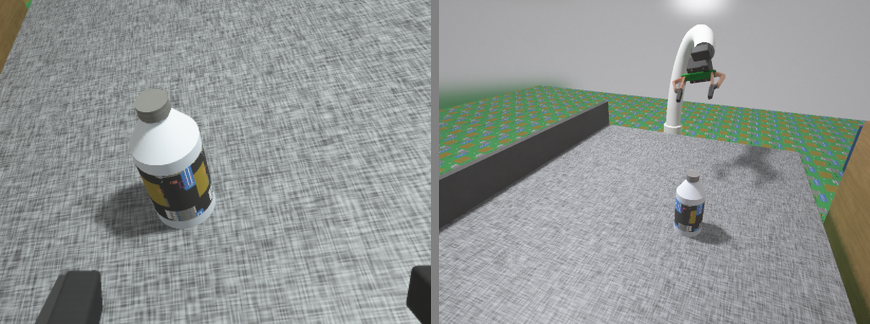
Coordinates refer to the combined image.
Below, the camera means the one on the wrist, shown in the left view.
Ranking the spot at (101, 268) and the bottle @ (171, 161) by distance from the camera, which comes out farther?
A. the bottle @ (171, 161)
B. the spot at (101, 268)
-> B.
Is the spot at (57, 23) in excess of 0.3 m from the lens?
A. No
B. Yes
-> B.
